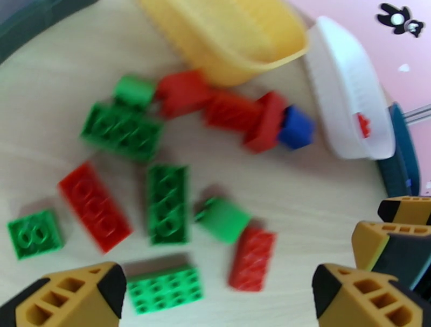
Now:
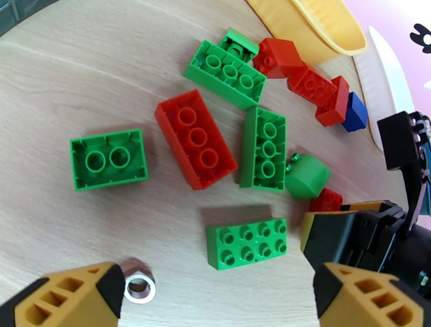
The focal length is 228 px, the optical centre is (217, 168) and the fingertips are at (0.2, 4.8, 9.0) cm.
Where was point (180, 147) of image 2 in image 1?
[80, 219]
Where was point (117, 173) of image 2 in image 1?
[41, 244]
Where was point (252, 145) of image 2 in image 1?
[151, 203]
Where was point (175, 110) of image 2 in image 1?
[72, 186]
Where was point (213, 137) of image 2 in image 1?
[109, 204]
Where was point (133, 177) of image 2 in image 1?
[51, 247]
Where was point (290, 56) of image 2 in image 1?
[192, 91]
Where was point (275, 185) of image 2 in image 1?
[180, 239]
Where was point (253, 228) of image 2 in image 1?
[162, 281]
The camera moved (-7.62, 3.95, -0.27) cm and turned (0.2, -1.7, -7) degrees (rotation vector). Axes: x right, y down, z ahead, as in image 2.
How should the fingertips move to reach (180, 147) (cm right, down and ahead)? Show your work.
Match in image 1: (80, 219)
Lens distortion: too large to triangulate
Estimated depth ≈ 14.2 cm
Right of the camera = (x − centre x) × depth ÷ focal length = (180 − 217) × 14.2 ÷ 228 = -2.3 cm
Down from the camera = (y − centre y) × depth ÷ focal length = (147 − 168) × 14.2 ÷ 228 = -1.3 cm
From the fingertips = (right, down, depth) − fingertips = (-2.3, -1.3, 14.2) − (0.2, 4.8, 9.0) = (-2.5, -6.1, 5.2) cm
Would closing now pinch that exact spot? no
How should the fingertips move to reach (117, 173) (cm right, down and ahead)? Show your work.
Match in image 1: (41, 244)
Lens distortion: too large to triangulate
Estimated depth ≈ 13.2 cm
Right of the camera ≈ -6.3 cm
Down from the camera ≈ 0.3 cm
From the fingertips = (right, down, depth) − fingertips = (-6.3, 0.3, 13.2) − (0.2, 4.8, 9.0) = (-6.5, -4.5, 4.2) cm
Would closing now pinch that exact spot? no
